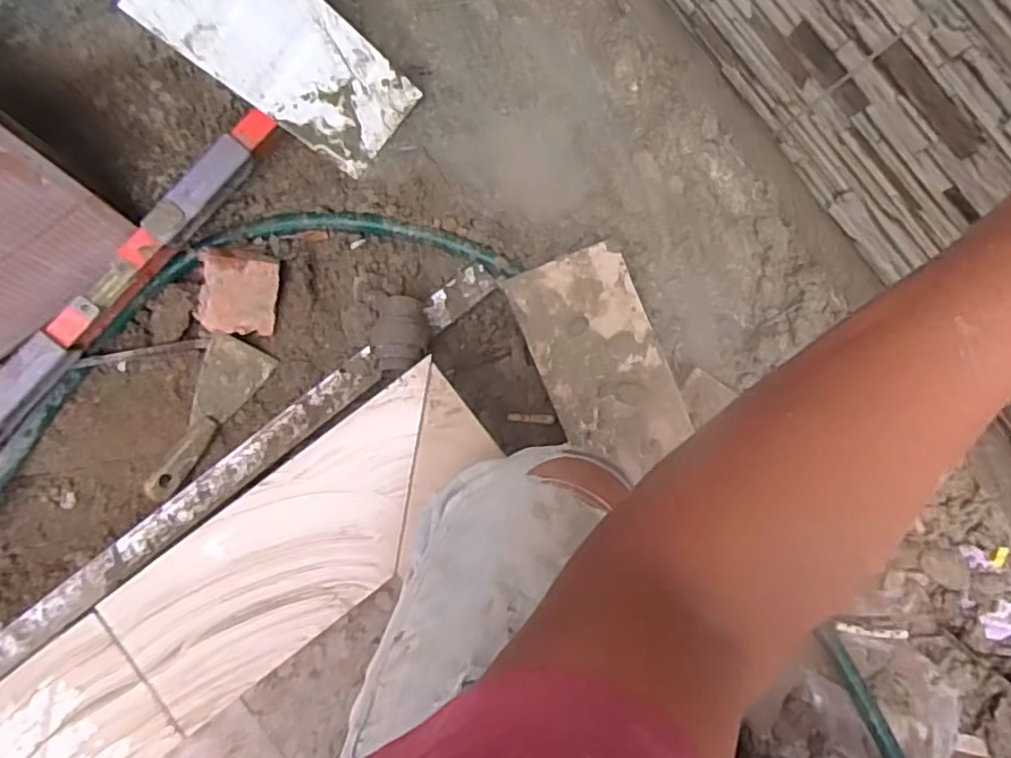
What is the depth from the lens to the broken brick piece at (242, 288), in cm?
67.8
